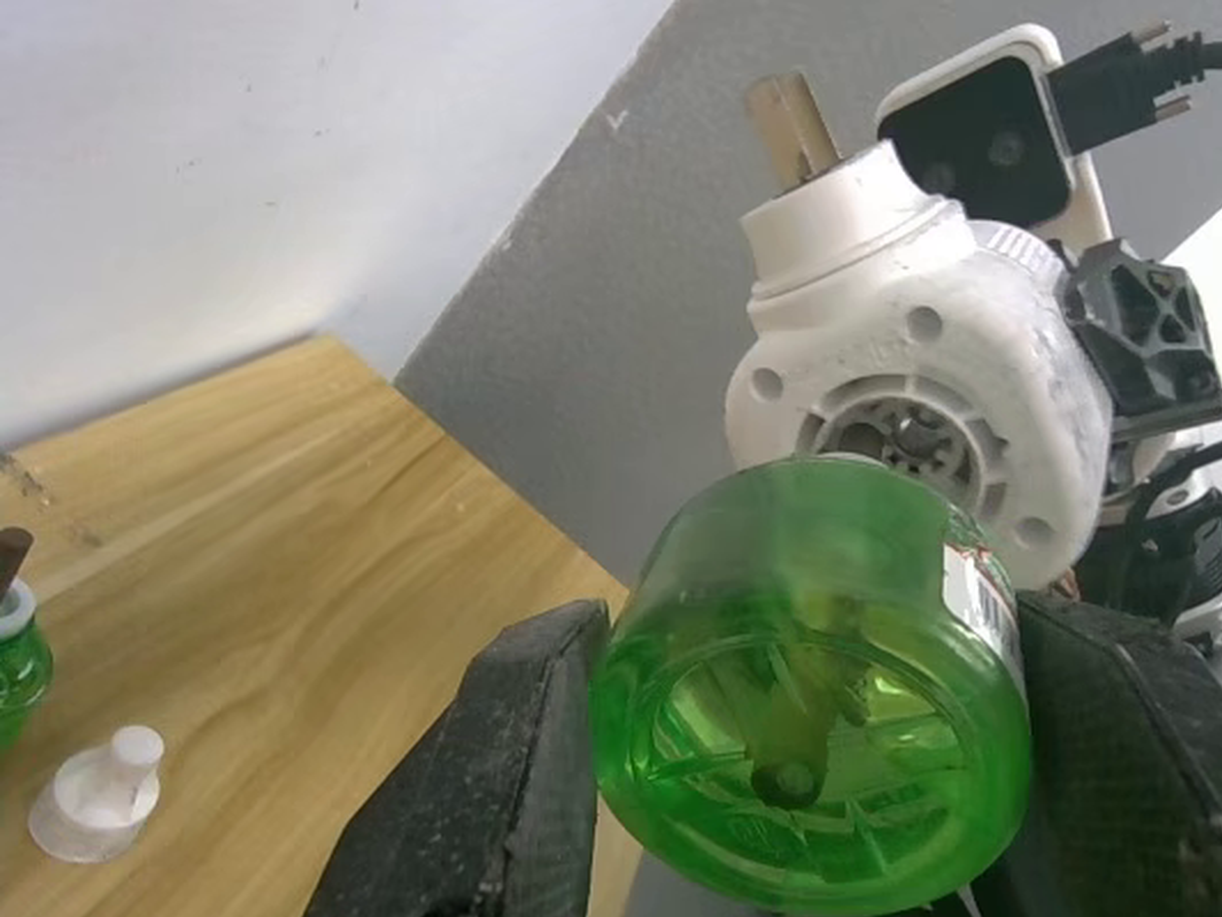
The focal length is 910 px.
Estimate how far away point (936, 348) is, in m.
0.136
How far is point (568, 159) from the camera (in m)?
0.640
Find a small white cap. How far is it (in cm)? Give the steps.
Pixel: (95, 794)
Endpoints: (62, 763), (143, 823)
Size in pixels = sqrt((143 - 62)**2 + (823 - 763)**2) = 101 px
Actual size ~ 2.7 cm
Depth = focal length * actual size / size in pixels = 910 * 2.7 / 101 = 24.3 cm
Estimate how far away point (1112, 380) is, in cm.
15.8
